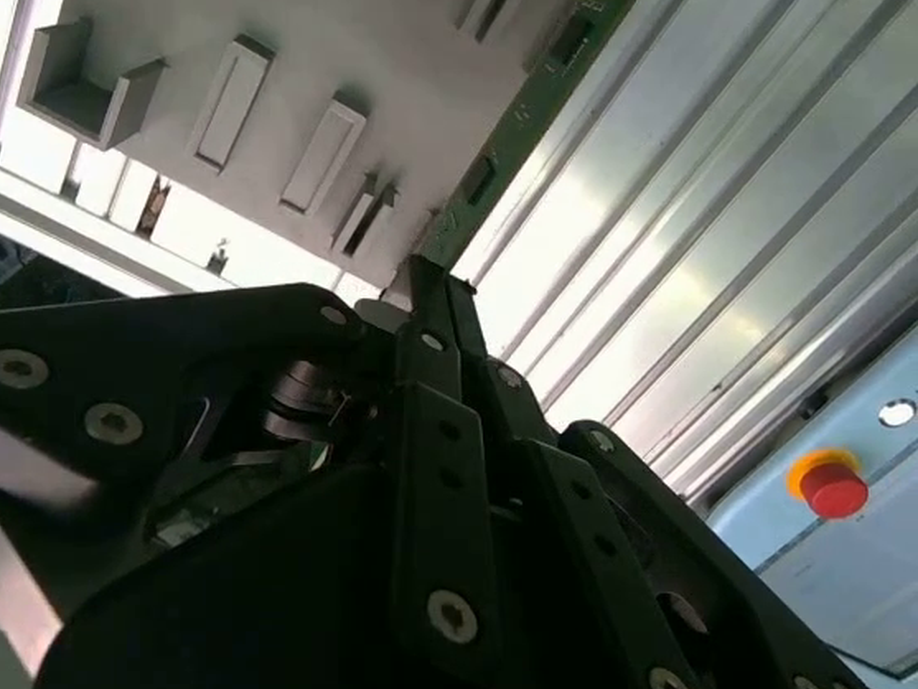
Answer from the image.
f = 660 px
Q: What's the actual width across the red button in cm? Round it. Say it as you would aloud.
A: Three centimetres
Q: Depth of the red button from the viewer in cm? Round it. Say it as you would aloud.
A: Thirty-four centimetres
